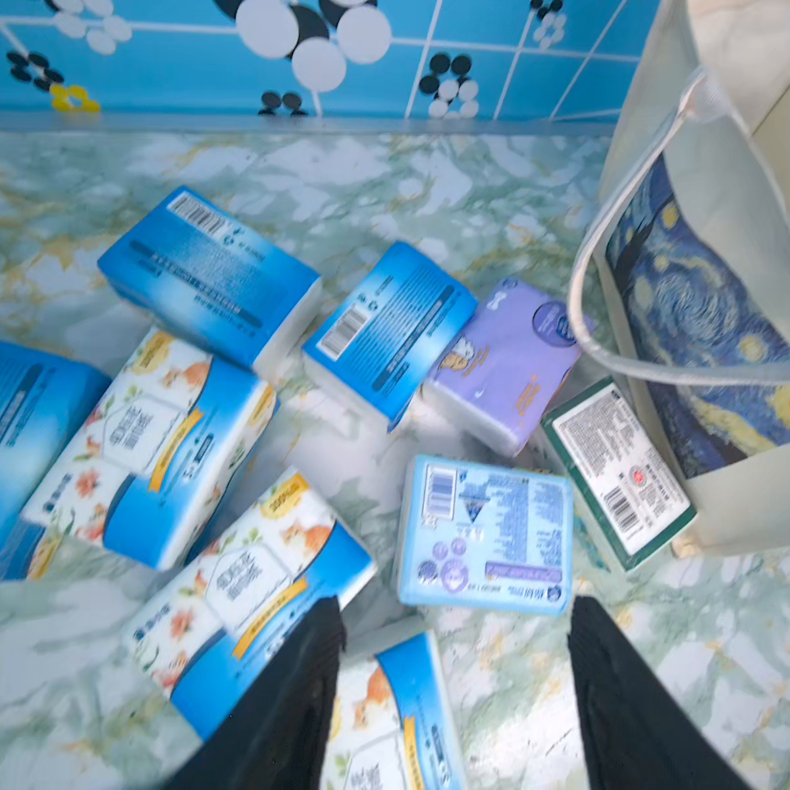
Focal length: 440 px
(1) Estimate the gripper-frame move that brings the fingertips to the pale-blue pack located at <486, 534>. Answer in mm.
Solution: The fingertips will meet the pale-blue pack located at <486, 534> after a gripper-frame move of 31 mm right, 174 mm down and 191 mm forward.
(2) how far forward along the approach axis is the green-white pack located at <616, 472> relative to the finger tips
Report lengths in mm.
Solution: Estimated 249 mm.
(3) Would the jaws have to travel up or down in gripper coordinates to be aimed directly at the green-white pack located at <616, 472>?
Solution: In the end effector's frame, pointing straight at the green-white pack located at <616, 472> requires the gripper to move down.
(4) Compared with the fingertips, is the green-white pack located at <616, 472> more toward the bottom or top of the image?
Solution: The green-white pack located at <616, 472> is closer to the top edge than the fingertips.
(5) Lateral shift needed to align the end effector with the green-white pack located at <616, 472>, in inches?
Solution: Roughly 5.9 in right for the green-white pack located at <616, 472>.
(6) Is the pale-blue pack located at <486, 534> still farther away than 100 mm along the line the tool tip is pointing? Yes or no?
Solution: yes
